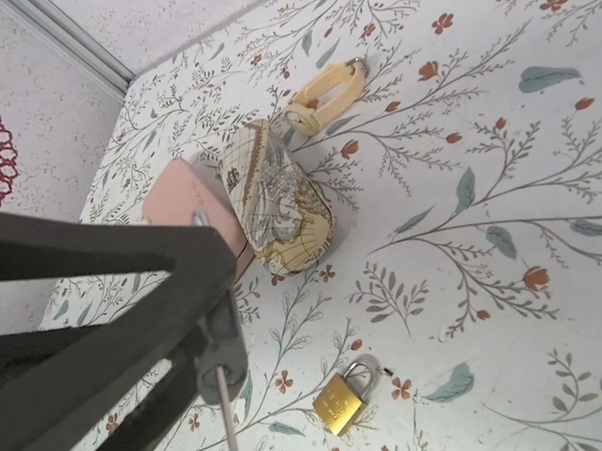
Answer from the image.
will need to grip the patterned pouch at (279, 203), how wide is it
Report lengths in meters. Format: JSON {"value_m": 0.059}
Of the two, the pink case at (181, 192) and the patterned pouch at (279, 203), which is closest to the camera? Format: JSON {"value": "patterned pouch"}
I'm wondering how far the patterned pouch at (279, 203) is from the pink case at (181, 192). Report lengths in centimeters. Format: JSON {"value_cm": 13.7}
